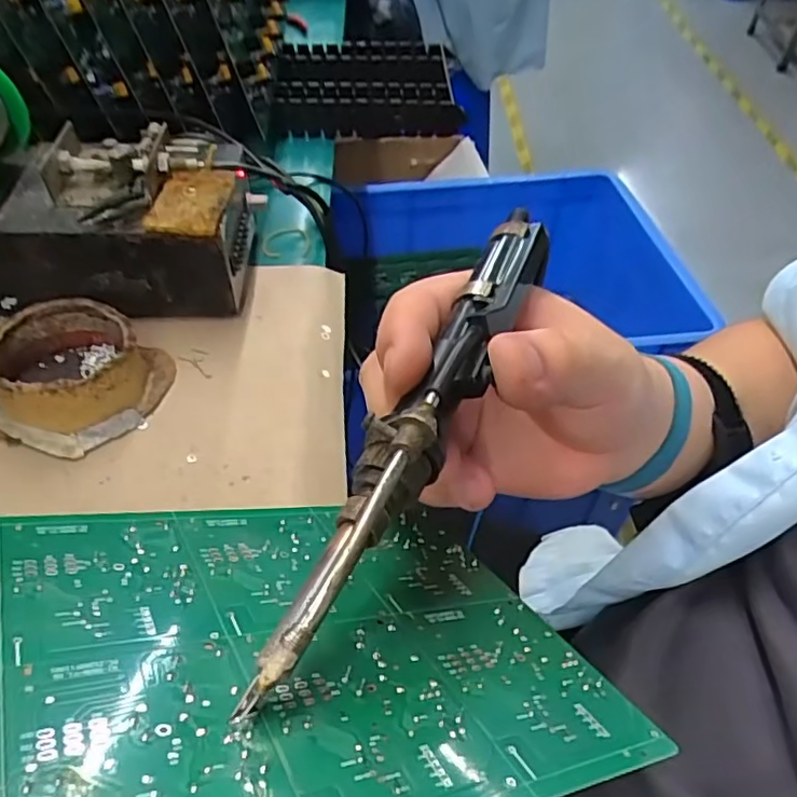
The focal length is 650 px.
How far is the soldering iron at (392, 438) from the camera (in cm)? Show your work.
Opposite edges: (535, 220), (239, 722)
Physical size parallel to the image plane ≈ 16.8 cm
Size in the image = √((535 − 239)² + (722 − 220)²) = 583 px
Distance from the camera = focal length × physical size / size in the image = 650 × 16.8 / 583 = 18.7 cm
